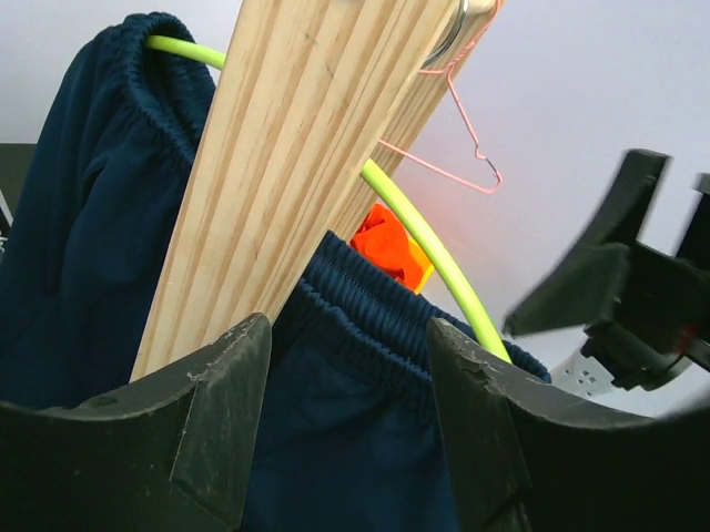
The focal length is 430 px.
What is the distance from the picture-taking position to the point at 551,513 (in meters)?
0.061

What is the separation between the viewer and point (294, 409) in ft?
0.756

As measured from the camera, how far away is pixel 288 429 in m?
0.238

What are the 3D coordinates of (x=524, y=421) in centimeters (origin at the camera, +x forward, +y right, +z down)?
(6.9, 2.7, 2.4)

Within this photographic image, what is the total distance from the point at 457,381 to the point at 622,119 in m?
0.840

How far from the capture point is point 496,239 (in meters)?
0.956

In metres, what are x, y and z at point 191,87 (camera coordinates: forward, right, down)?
(0.237, -0.091, -0.101)

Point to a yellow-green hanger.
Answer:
(428, 238)

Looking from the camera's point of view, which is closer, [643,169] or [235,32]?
[235,32]

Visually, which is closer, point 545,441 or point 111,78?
point 545,441

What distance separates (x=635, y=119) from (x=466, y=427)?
2.781 feet

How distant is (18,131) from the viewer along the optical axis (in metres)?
0.665

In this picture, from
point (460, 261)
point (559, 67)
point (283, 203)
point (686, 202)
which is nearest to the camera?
point (283, 203)

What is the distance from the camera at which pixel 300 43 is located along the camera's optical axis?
0.109 meters

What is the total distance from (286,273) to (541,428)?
103mm

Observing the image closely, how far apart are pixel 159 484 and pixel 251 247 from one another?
0.297 ft

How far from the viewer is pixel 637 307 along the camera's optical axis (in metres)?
0.246

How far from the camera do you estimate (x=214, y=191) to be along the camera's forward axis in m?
0.140
